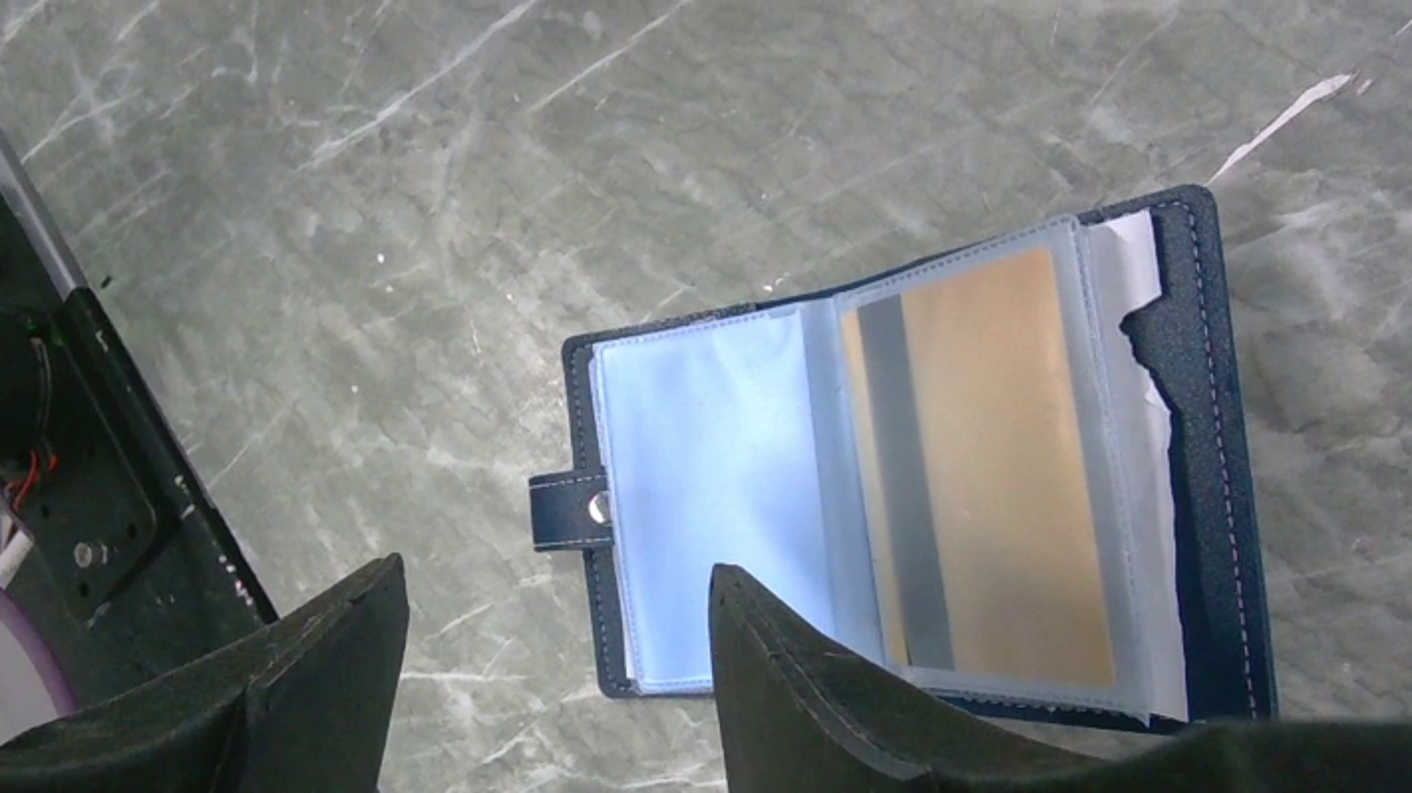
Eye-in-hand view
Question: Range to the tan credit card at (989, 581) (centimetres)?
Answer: It's about 18.5 cm away.

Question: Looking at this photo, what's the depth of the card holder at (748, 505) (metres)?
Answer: Somewhere near 0.220 m.

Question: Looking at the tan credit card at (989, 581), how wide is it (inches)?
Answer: I'd put it at 1.9 in.

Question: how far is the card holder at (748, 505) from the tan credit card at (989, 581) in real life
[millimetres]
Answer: Looks like 59 mm.

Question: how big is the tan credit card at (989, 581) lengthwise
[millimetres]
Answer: Estimated 87 mm.

